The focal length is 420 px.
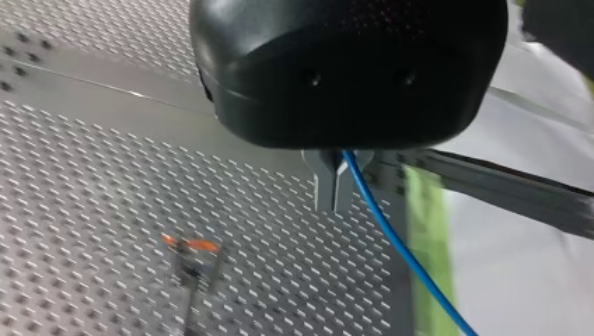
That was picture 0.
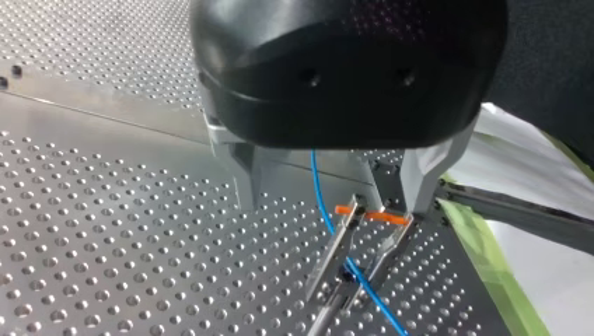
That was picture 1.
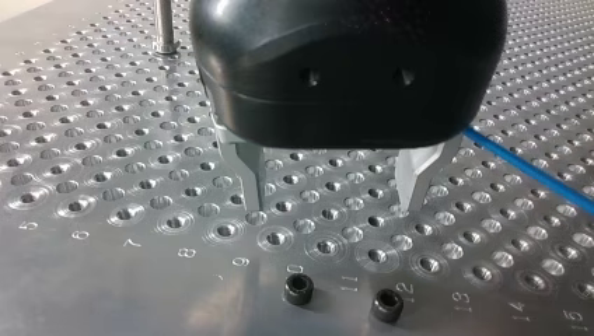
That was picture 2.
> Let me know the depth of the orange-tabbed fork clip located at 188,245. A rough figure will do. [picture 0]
Roughly 435 millimetres from the viewpoint.
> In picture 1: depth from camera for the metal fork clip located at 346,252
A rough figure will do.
189 millimetres.
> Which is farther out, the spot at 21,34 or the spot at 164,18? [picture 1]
That would be the spot at 164,18.
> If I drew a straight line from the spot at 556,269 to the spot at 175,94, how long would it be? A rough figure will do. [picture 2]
I get 215 millimetres.
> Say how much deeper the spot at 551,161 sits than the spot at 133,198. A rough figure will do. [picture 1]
454 millimetres.
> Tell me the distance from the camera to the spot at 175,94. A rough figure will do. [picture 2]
It's about 256 millimetres away.
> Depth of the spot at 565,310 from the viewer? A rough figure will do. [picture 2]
The spot at 565,310 sits about 153 millimetres away.
